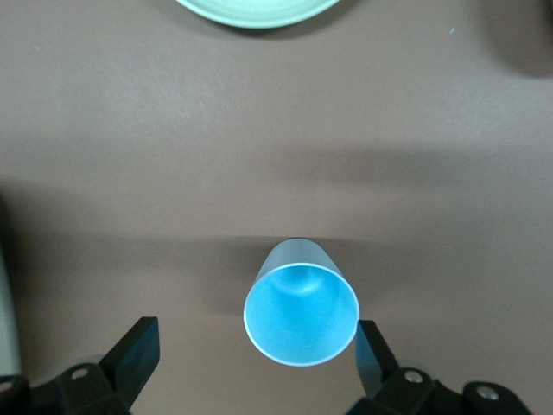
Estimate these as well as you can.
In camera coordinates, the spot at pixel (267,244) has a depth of 29.7 cm.
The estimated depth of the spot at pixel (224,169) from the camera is 28.1 cm.
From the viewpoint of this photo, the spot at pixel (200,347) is 32.3 cm away.
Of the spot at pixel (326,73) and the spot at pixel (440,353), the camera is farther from the spot at pixel (440,353).
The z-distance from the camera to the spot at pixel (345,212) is 28.9 cm.
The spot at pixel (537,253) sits 29.5 cm from the camera.
